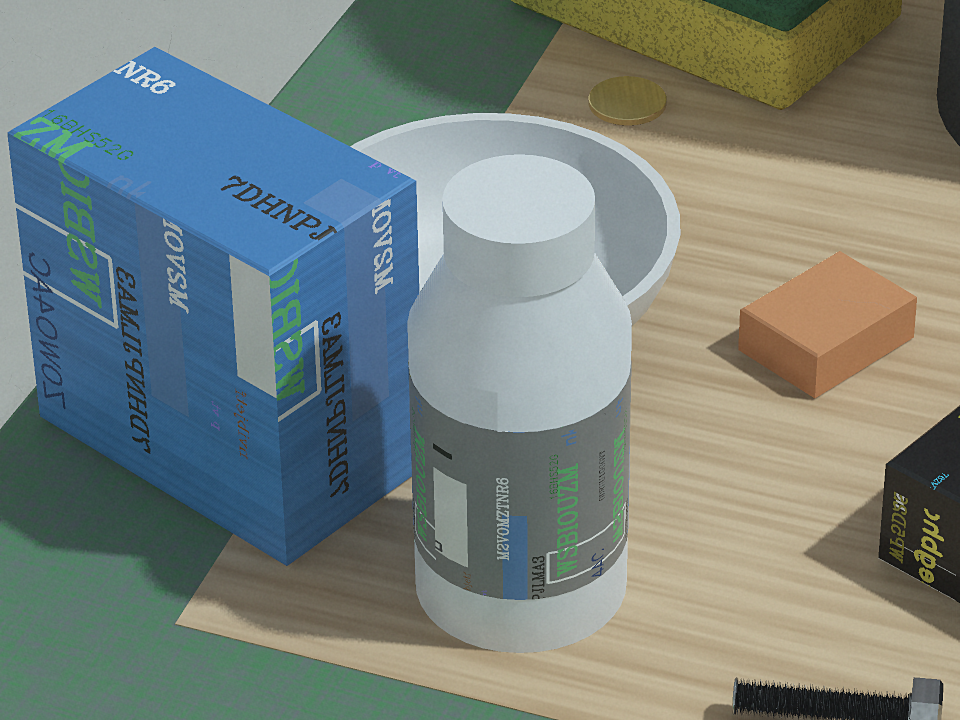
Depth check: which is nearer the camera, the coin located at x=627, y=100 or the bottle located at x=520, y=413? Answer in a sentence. Of the coin located at x=627, y=100 and the bottle located at x=520, y=413, nearest the camera position is the bottle.
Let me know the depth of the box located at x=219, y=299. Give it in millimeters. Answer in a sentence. In camera coordinates, the box located at x=219, y=299 has a depth of 721 mm.
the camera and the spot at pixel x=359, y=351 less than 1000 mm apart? Yes
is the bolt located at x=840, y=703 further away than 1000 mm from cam No
